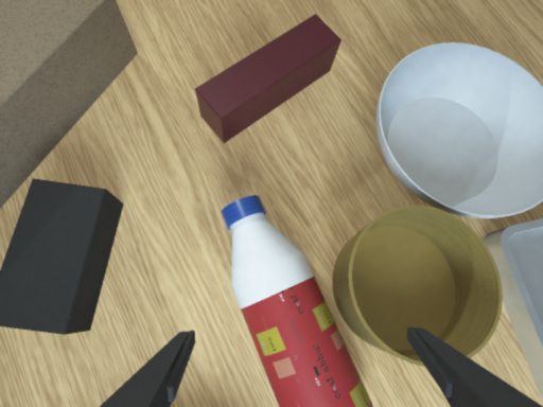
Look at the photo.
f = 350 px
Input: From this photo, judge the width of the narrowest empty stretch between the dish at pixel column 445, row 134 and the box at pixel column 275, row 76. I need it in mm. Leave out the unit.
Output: 49
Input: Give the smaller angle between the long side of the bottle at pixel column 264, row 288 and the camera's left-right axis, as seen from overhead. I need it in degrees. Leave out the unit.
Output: 66
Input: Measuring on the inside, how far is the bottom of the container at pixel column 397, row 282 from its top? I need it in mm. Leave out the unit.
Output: 44
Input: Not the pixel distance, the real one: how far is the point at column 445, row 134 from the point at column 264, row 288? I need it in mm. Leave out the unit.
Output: 221
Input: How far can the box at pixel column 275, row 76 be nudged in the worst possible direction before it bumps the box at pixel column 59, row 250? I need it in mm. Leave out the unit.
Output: 93
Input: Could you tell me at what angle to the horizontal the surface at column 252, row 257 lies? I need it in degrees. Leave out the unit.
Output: 31
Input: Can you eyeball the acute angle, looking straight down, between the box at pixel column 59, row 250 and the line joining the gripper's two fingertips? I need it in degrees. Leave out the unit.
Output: 82
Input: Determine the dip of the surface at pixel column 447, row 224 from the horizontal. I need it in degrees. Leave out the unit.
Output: 87
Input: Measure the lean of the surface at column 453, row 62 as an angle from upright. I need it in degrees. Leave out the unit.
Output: 24
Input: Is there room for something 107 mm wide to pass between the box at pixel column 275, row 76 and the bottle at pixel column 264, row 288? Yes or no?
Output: No.
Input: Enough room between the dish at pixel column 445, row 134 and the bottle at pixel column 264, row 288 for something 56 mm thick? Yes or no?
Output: Yes.
